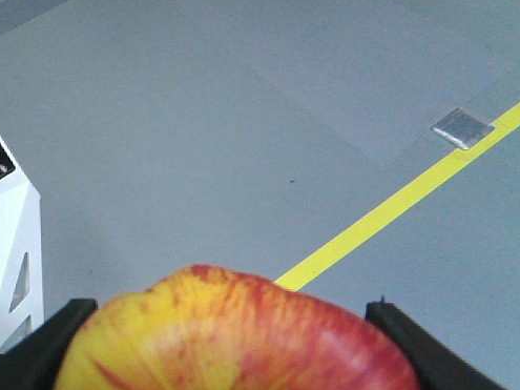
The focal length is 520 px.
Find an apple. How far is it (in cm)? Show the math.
Location: (217, 372)
Endpoints: (60, 371), (413, 371)
Size in pixels = 413 − 60 = 353 px
Actual size ≈ 6.2 cm
Distance from the camera = focal length × actual size ÷ size in pixels = 520 × 6.2 ÷ 353 = 9.1 cm
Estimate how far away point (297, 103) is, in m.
1.595
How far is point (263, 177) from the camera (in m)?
1.437
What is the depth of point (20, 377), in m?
0.083
